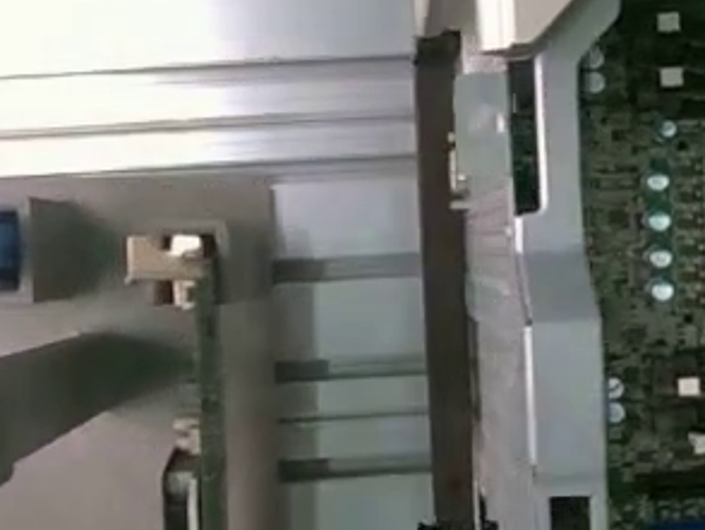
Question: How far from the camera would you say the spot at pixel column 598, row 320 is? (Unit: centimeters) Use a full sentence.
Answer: The distance between the lens and the spot at pixel column 598, row 320 is 20.7 centimetres.

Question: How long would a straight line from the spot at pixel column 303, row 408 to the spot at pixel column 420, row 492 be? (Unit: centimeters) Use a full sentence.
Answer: Measured point to point, the spot at pixel column 303, row 408 and the spot at pixel column 420, row 492 are 5.8 centimetres apart.

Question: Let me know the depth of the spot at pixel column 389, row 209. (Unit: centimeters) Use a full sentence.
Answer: Looking through the camera, the spot at pixel column 389, row 209 is about 37.7 centimetres away.

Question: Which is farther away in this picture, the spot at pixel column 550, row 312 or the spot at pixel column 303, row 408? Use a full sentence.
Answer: Ranking the spot at pixel column 550, row 312 and the spot at pixel column 303, row 408 by depth, the farther comes out as the spot at pixel column 303, row 408.

